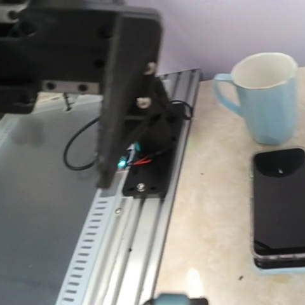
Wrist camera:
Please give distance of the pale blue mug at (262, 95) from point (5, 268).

442 millimeters

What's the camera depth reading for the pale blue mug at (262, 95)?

369 millimeters

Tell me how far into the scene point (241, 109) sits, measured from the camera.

425 millimeters

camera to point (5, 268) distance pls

460 millimeters

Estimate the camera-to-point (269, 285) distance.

315 millimeters

